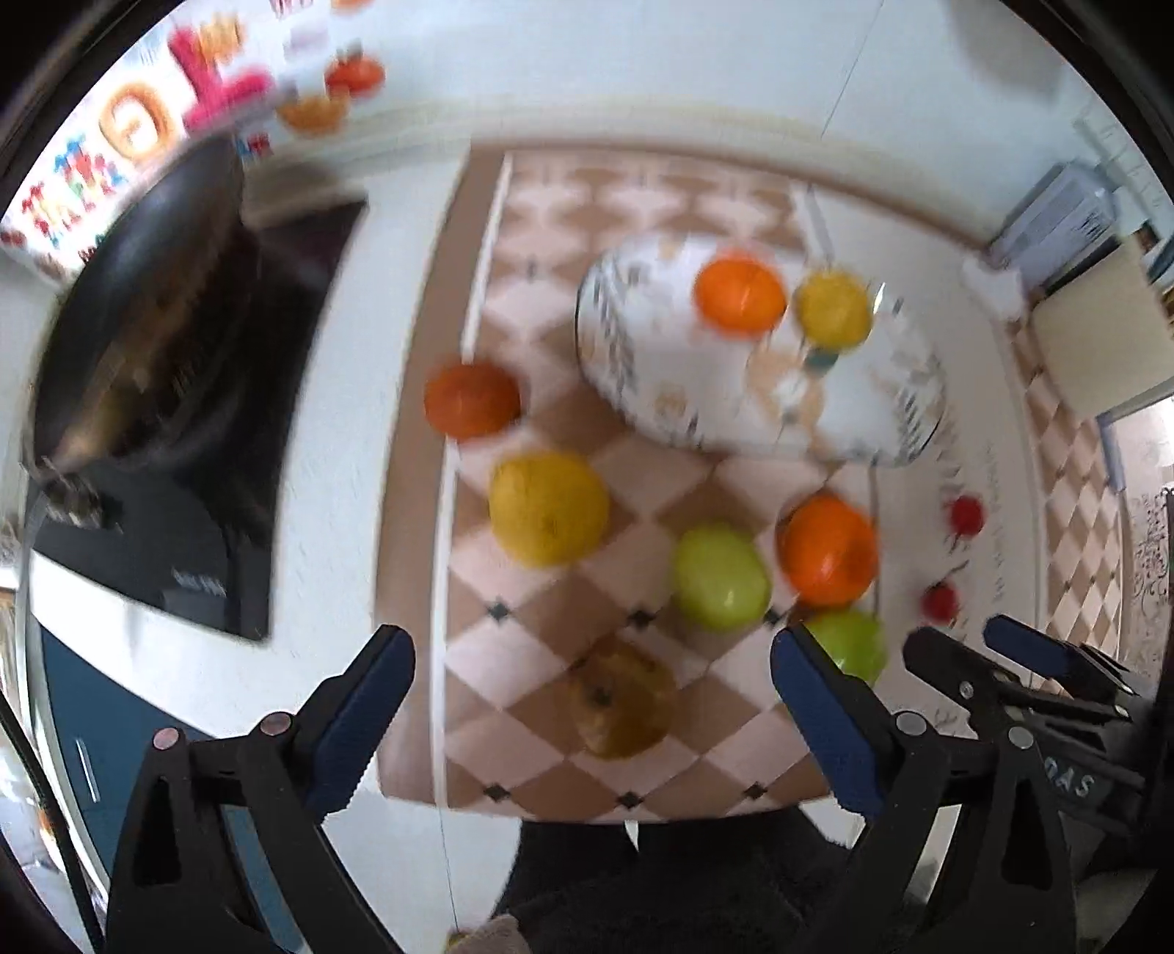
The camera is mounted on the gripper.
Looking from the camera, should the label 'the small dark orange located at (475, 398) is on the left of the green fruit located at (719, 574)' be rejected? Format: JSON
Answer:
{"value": "no"}
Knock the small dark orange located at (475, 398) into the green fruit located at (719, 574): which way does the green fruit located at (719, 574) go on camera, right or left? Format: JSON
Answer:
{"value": "right"}
